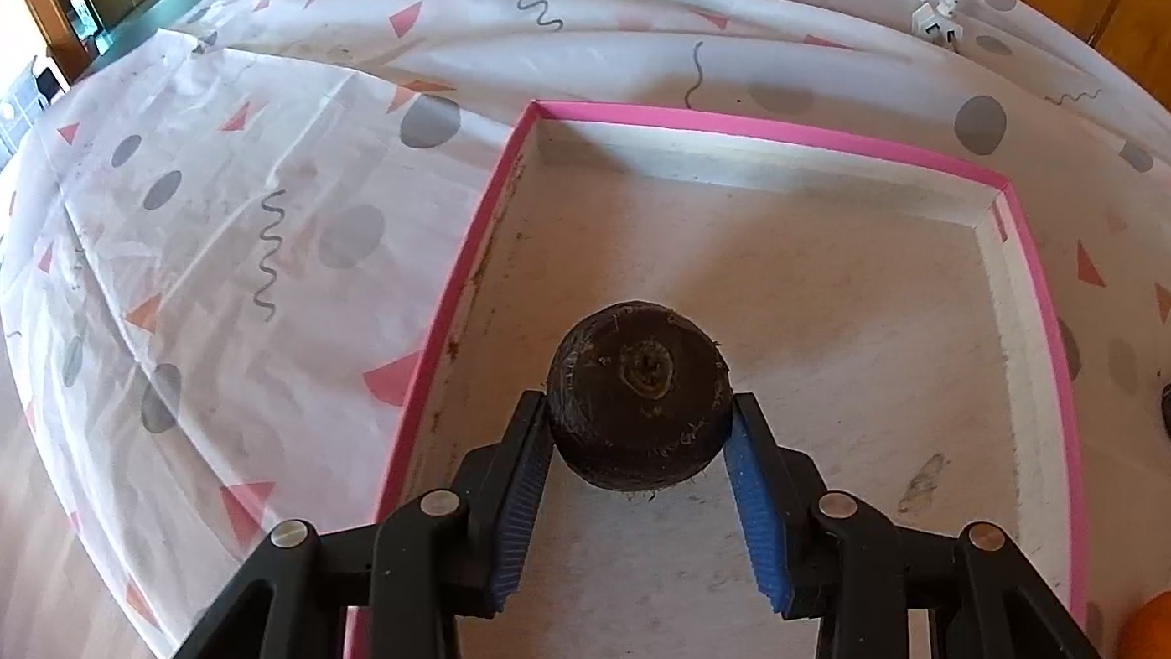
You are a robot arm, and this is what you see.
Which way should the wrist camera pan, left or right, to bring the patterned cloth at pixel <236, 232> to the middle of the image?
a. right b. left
b
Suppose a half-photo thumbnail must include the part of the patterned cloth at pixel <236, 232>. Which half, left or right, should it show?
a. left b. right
a
